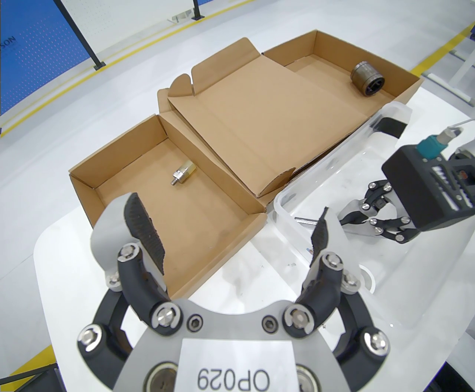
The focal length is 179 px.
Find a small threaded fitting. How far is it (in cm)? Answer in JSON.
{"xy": [183, 173], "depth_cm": 35.2}
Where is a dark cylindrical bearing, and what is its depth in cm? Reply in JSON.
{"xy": [368, 79], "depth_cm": 39.6}
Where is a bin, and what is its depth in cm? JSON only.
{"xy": [288, 193], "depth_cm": 24.3}
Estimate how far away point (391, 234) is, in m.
0.208
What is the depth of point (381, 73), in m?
0.408
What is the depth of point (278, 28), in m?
1.938
